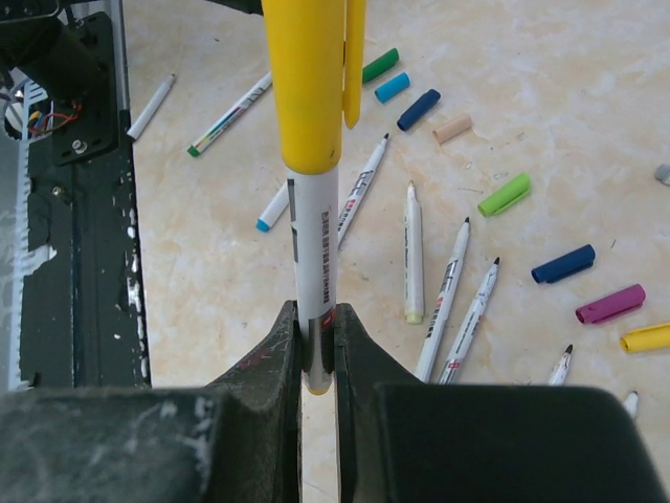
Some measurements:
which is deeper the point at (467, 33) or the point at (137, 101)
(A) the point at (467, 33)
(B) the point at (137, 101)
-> B
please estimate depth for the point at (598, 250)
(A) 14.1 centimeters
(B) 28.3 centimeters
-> B
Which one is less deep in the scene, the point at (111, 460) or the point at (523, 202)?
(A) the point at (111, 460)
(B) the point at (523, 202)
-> A
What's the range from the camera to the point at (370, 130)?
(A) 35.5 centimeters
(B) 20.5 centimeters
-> A
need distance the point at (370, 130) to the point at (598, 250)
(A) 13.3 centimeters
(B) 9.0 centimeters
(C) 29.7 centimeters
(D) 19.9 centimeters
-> D
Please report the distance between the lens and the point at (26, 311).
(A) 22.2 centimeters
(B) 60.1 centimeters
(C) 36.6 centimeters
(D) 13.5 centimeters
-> C
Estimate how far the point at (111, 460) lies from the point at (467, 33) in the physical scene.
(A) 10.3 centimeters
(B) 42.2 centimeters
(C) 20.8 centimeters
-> B
